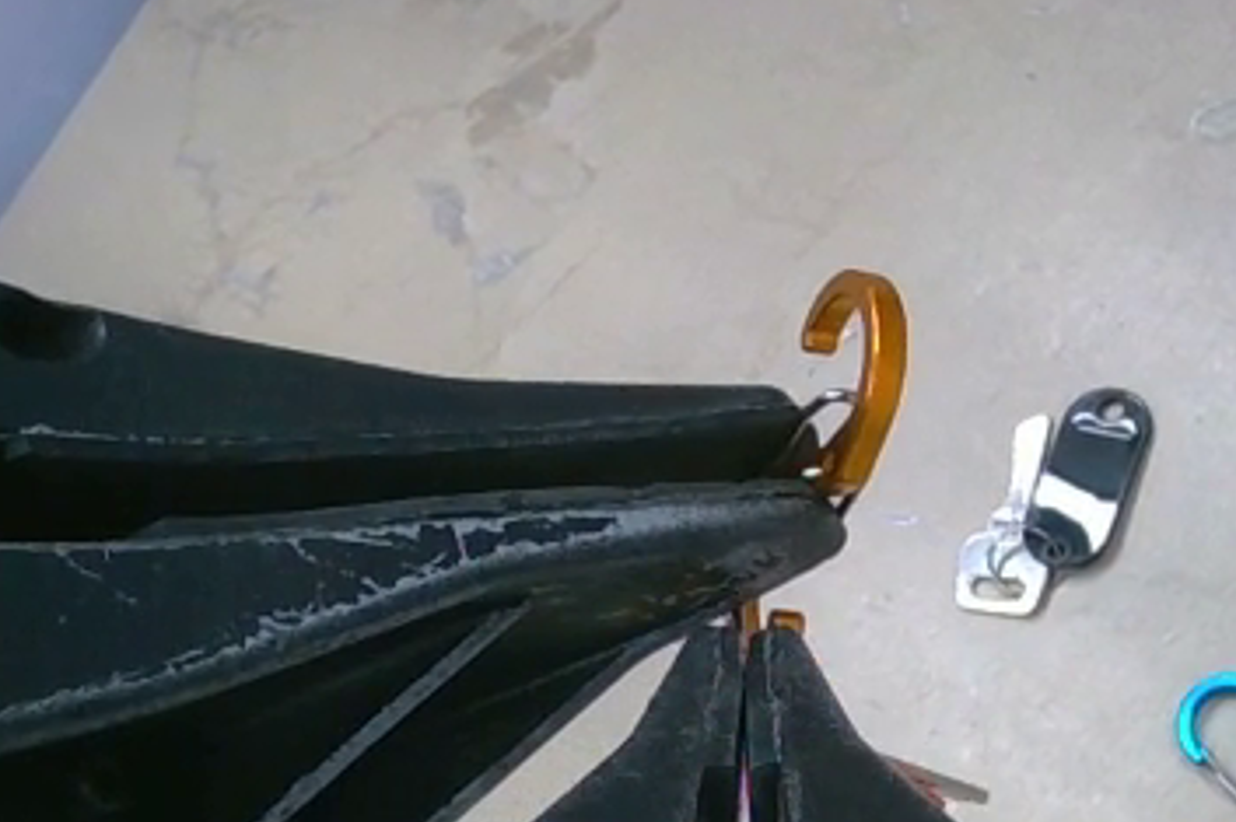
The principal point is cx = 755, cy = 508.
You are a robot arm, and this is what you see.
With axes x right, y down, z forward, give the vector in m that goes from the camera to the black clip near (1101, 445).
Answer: (0.085, -0.015, 0.338)
